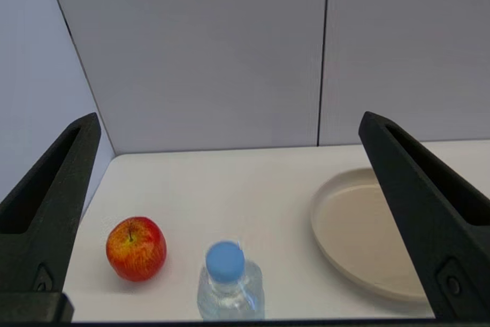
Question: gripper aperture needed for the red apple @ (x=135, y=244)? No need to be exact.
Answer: 7 cm

